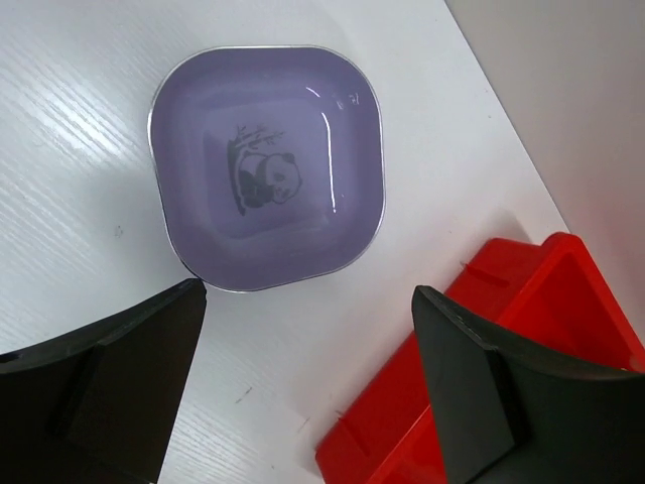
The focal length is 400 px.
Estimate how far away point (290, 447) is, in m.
0.336
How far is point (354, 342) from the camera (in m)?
0.336
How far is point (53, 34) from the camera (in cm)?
21.4
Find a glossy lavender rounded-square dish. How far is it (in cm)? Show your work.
Location: (265, 133)
Edge pixels: (248, 47), (295, 280)
Apparent size = sqrt((295 - 248)^2 + (280 - 47)^2) = 238 px
Actual size ≈ 14.6 cm
Depth = focal length * actual size / apparent size = 400 * 14.6 / 238 = 24.5 cm
